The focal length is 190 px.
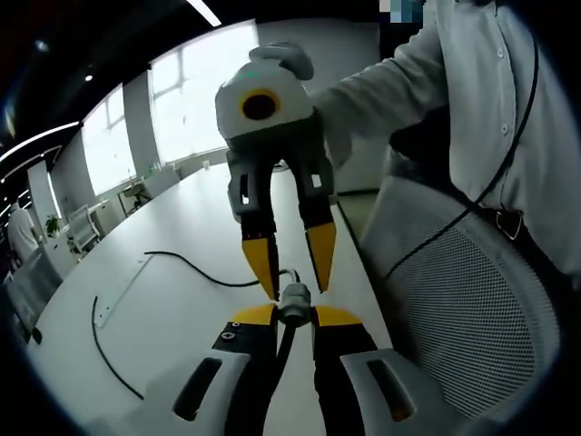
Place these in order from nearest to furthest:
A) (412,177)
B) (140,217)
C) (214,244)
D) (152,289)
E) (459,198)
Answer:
(459,198) → (412,177) → (152,289) → (214,244) → (140,217)

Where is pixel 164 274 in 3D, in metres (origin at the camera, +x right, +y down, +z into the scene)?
(-0.325, 0.138, 0.387)

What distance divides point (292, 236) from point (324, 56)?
2.264 metres

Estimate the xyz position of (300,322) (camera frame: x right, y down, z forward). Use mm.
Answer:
(4, 61, 103)

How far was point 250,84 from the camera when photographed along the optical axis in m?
0.104

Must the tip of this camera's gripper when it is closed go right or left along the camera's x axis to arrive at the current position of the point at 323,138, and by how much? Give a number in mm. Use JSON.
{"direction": "right", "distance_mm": 22}

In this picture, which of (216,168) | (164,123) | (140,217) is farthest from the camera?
(164,123)

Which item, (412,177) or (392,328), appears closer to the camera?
(392,328)

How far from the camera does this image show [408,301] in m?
0.222

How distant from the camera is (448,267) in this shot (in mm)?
169

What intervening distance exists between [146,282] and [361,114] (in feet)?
1.867

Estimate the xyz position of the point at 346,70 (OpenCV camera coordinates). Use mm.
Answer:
(594, -1720, 1666)

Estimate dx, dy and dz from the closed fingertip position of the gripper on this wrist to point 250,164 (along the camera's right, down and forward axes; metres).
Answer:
(-0.042, -0.106, 0.043)

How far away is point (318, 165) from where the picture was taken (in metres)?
0.151

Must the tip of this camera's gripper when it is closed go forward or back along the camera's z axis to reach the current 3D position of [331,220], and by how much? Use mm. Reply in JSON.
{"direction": "forward", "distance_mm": 24}

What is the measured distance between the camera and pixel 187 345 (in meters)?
0.223

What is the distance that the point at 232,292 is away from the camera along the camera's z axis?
12.89 inches

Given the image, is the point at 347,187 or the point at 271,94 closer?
the point at 271,94

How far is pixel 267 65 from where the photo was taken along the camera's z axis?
10.7cm

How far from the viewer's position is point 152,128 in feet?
6.904

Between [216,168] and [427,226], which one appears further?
[216,168]

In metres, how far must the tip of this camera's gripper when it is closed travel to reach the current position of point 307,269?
0.251

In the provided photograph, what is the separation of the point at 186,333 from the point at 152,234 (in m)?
0.530

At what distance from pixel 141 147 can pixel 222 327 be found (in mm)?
3389

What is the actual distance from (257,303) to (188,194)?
0.967 metres

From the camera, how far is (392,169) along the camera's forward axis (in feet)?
1.040

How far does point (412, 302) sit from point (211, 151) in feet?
8.728
